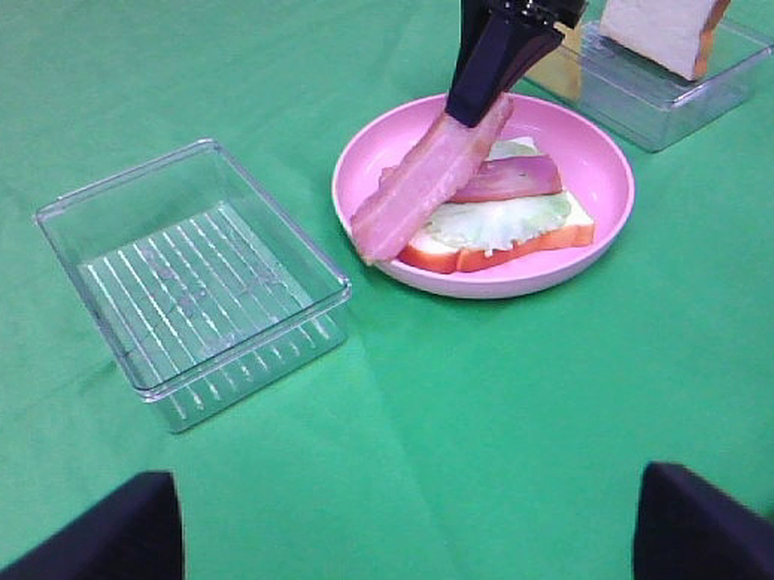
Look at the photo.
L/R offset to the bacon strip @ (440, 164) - right 1.1 inches
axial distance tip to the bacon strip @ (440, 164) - 14.3 inches
